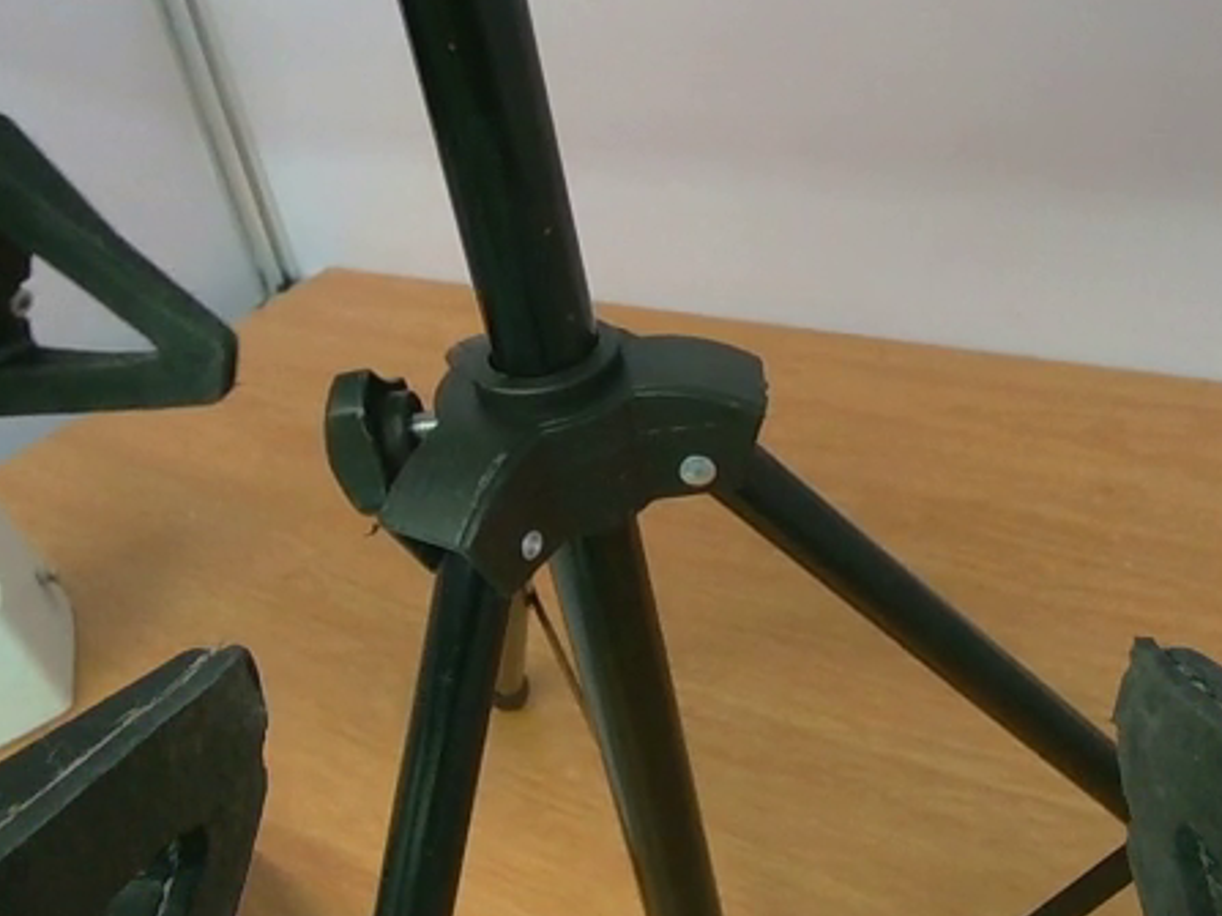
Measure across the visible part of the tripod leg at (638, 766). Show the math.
Actual size ≈ 1.7 cm
Endpoints: (608, 774), (688, 754)
Size in pixels = √((688 - 608)² + (774 - 754)²) = 82 px
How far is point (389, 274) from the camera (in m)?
0.935
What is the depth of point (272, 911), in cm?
40.3
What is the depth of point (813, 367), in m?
0.693
